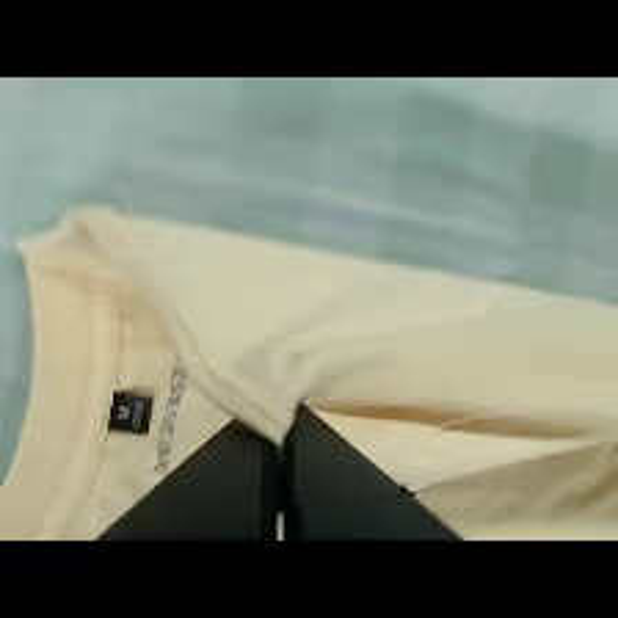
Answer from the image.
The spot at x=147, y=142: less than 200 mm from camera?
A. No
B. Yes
A
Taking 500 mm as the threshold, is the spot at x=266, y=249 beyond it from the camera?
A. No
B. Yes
A
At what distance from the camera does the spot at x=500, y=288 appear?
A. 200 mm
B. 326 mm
B
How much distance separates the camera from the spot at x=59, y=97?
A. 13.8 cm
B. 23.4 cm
B
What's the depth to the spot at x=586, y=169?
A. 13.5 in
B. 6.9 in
A
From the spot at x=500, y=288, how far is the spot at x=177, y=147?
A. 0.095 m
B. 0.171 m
B
